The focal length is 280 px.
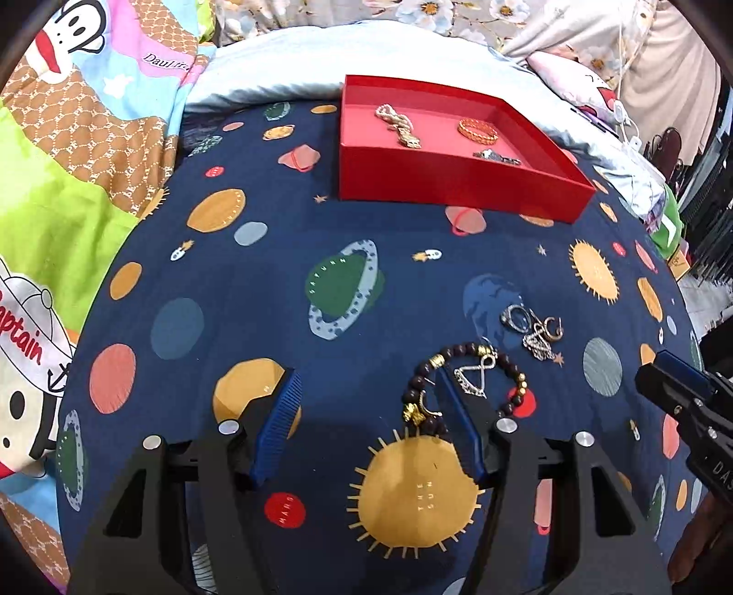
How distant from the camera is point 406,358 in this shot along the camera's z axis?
0.149 m

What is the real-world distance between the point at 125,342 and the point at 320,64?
50.2cm

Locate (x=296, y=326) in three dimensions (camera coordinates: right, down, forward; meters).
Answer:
(-0.039, 0.016, 0.153)

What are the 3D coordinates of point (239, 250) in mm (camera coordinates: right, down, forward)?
(-88, -33, 179)

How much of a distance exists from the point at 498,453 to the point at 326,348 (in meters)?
0.102

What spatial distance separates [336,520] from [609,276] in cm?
29.7

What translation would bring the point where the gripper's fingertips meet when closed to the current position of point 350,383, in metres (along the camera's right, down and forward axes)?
(-0.008, 0.009, 0.009)

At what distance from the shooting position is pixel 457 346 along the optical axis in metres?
0.152

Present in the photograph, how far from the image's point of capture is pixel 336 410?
13.1 cm

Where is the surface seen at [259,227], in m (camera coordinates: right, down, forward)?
(-0.078, -0.051, 0.190)

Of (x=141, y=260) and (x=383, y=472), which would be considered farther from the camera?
(x=141, y=260)

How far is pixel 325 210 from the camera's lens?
0.669 ft

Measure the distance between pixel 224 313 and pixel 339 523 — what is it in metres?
0.131

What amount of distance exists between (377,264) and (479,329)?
0.249 feet

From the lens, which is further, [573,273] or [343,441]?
[573,273]

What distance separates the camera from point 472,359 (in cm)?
15.1

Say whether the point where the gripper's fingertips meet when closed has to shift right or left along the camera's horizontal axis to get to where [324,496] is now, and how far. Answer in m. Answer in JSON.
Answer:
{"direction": "left", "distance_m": 0.019}

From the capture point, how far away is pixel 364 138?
272 millimetres

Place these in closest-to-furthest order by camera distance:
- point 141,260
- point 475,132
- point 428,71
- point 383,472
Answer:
point 383,472 < point 141,260 < point 475,132 < point 428,71

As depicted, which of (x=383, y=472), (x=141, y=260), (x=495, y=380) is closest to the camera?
(x=383, y=472)

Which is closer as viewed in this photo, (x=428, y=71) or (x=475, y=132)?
(x=475, y=132)

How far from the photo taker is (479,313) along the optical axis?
16.7 cm

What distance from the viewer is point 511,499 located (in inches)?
1.82

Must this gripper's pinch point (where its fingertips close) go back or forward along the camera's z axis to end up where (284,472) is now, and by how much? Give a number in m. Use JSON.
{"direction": "back", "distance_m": 0.020}

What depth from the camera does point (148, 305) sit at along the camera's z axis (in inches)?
5.87

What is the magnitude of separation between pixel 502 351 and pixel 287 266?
143 millimetres

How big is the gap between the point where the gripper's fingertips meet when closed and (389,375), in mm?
18
